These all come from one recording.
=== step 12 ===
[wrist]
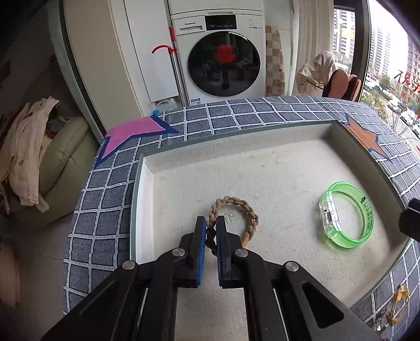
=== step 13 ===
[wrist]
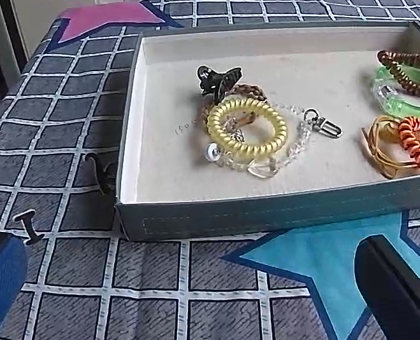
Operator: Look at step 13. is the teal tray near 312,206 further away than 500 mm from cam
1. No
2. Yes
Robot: 1
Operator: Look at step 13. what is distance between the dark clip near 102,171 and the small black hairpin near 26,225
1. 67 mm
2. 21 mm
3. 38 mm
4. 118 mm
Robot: 1
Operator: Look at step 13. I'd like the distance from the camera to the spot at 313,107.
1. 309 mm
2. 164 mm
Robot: 1
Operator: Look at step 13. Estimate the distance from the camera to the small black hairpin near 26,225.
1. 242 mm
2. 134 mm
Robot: 1
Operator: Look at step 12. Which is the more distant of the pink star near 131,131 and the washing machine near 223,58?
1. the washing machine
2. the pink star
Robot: 1
